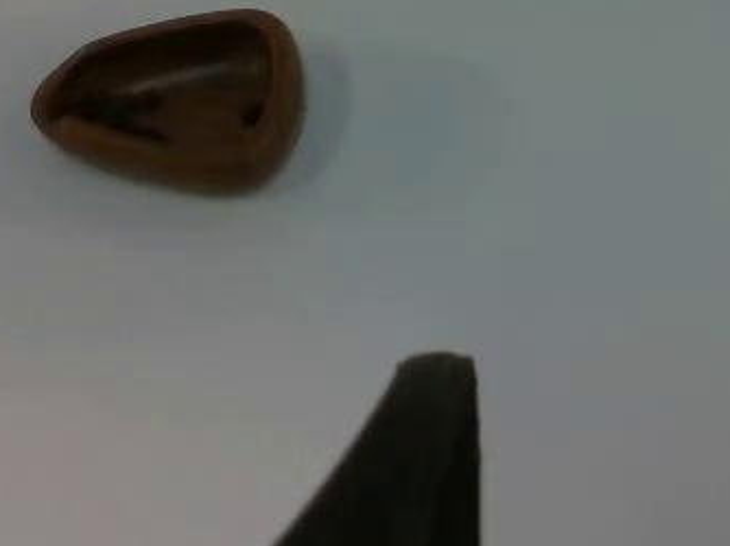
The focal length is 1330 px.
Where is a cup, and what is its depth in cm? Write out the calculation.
Pixel: (175, 99)
Edges: (43, 133), (304, 90)
Apparent size = √((304 − 43)² + (133 − 90)²) = 265 px
True size ≈ 9.0 cm
Depth = focal length × true size ÷ apparent size = 1330 × 9.0 ÷ 265 = 45.2 cm
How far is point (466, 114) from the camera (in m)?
0.489
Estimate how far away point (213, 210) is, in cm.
46.4
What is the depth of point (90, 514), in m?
0.395
